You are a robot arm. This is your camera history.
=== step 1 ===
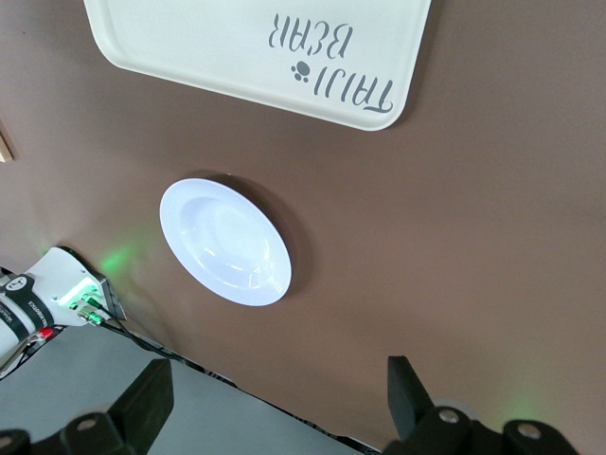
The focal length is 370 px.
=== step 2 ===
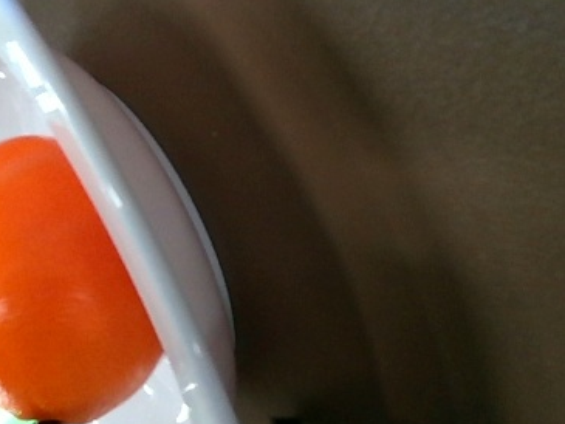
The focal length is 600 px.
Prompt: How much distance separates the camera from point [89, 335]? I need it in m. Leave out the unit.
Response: 0.128

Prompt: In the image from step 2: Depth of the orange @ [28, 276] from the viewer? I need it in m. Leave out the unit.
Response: 0.123

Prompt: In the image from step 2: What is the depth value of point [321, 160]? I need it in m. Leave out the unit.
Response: 0.101

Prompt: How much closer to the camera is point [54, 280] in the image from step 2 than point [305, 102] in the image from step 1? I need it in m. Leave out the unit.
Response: 0.253

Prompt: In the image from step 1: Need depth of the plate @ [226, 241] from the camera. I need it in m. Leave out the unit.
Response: 0.552

